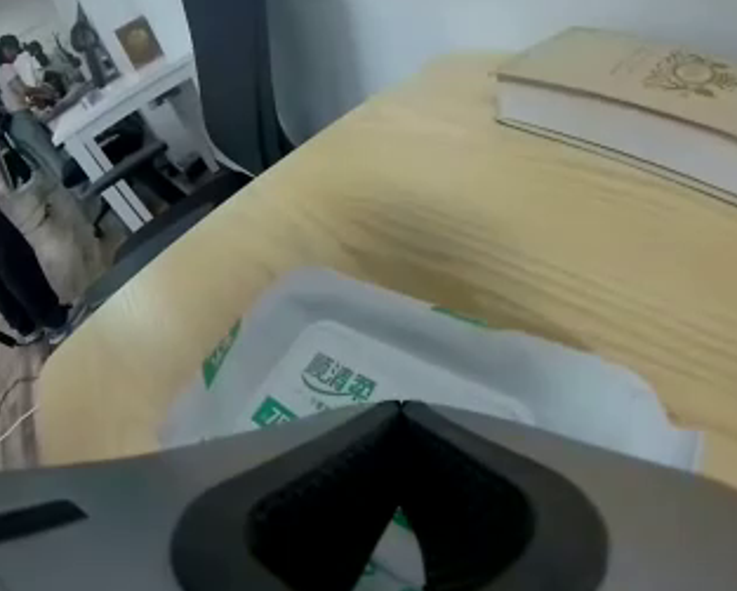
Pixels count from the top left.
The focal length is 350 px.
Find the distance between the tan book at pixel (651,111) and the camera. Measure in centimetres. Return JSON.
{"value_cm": 16.2}
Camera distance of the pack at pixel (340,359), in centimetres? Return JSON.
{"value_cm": 14.2}
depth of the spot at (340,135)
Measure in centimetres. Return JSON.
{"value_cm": 35.3}
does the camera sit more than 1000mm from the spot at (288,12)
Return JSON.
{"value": false}
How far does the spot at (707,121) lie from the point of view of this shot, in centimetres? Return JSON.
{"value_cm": 13.7}
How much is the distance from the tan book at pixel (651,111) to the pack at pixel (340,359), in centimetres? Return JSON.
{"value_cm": 23.2}
